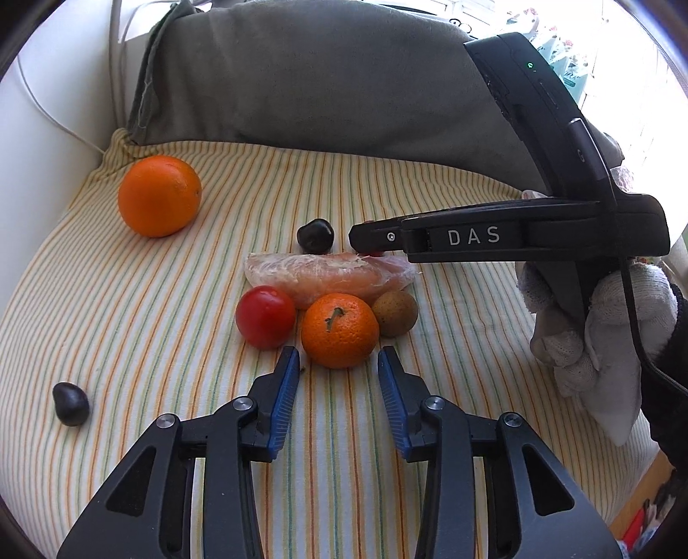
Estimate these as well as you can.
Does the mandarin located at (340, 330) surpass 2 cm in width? Yes
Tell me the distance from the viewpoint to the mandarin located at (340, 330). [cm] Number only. 11.1
